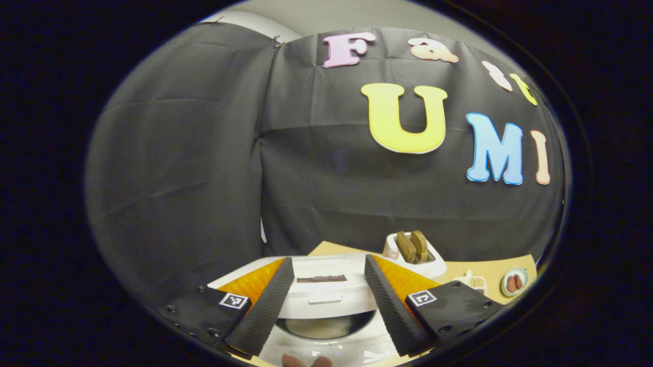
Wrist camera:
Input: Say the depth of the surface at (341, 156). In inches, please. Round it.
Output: Maybe 26 in.
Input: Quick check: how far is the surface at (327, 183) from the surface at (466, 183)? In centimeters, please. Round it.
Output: Around 60 cm.
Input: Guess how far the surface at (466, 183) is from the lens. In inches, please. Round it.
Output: That's 18 in.
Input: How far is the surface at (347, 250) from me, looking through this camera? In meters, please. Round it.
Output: About 0.68 m.
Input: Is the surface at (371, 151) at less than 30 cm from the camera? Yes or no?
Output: no
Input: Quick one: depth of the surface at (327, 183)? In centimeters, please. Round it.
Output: Depth: 70 cm.
